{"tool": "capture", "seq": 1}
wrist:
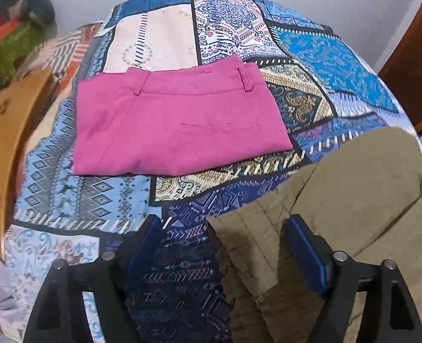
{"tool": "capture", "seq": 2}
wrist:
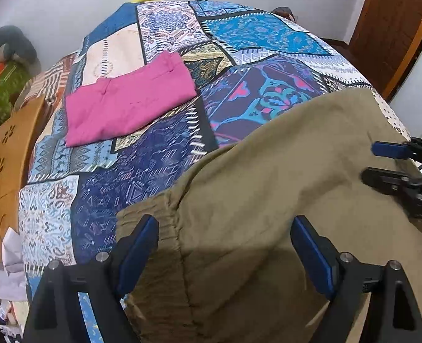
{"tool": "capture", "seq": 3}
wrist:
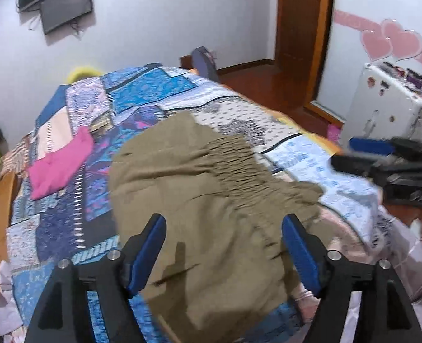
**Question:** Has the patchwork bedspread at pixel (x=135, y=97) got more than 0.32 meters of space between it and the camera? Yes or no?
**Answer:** Yes.

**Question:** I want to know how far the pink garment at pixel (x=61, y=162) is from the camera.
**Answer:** 0.423 meters.

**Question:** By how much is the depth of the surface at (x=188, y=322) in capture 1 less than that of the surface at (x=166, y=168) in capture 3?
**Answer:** 0.105 meters.

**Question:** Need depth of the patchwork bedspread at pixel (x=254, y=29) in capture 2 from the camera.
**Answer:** 0.371 meters.

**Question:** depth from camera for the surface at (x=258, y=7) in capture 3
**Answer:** 1.508 meters.

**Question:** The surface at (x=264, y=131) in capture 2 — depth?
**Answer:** 0.147 meters.

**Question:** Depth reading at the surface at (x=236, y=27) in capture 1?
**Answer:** 0.295 meters.

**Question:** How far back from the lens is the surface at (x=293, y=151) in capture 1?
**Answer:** 0.187 meters.

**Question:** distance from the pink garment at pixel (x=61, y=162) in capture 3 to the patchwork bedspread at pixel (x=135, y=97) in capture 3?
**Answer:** 0.295 meters.

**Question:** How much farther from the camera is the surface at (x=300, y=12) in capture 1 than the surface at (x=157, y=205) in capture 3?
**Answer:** 0.738 meters.

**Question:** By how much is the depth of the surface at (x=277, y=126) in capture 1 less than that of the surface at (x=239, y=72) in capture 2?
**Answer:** 0.033 meters.

